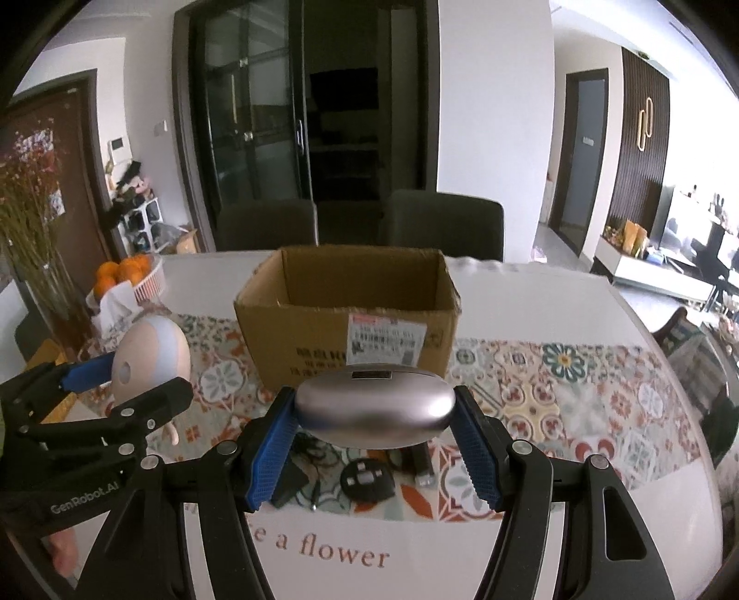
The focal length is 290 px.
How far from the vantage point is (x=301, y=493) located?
0.264m

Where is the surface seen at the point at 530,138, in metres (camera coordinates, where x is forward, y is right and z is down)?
(1.068, 0.797, -0.909)

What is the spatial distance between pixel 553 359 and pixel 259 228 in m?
0.811

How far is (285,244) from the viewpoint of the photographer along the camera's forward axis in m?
0.768

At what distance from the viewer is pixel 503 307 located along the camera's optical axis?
0.522m

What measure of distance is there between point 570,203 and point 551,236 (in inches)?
23.53

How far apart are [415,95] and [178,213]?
1699 millimetres

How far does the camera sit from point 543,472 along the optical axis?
0.188ft

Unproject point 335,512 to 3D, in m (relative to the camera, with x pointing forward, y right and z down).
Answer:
(0.248, -0.040, 0.206)

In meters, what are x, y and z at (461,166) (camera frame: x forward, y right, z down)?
(1.238, 0.442, -0.761)

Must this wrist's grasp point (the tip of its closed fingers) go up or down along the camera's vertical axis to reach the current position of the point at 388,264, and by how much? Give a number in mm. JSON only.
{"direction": "up", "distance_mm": 109}

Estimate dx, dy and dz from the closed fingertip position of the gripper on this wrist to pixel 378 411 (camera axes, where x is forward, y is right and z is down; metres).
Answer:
(-0.036, 0.000, -0.005)

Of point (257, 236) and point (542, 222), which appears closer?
point (257, 236)

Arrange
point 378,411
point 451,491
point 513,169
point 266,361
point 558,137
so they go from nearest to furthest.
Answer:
point 378,411, point 451,491, point 266,361, point 513,169, point 558,137

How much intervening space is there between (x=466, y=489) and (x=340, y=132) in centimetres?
273.8

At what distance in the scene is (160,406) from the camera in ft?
0.330

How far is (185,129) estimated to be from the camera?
1201 mm

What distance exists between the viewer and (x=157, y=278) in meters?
0.564

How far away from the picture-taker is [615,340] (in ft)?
1.408

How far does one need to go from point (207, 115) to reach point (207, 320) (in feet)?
5.298

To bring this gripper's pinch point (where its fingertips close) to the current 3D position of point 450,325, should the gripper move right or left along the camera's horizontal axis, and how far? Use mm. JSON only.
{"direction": "right", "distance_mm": 72}

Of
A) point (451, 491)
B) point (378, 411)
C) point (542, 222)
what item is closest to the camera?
point (378, 411)

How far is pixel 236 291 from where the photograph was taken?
0.583 m

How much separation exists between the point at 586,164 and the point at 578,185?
321 millimetres

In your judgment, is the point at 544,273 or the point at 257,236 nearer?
the point at 544,273

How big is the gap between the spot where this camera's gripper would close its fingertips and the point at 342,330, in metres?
0.154

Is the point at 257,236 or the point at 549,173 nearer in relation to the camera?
the point at 257,236
